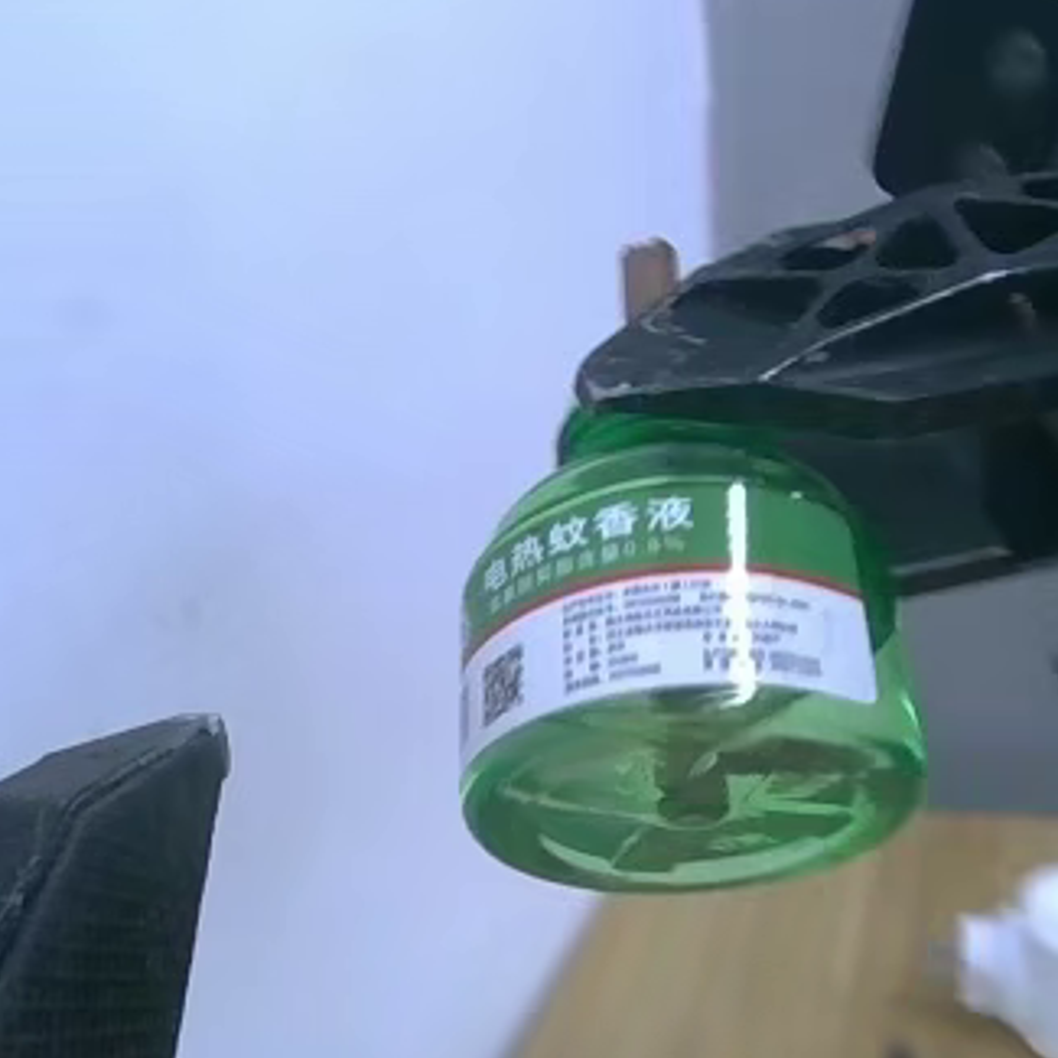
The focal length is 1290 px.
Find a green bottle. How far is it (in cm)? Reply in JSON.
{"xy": [688, 714], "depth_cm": 10.0}
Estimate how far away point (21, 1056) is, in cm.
6.4
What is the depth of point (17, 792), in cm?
8.2
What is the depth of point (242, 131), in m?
0.283
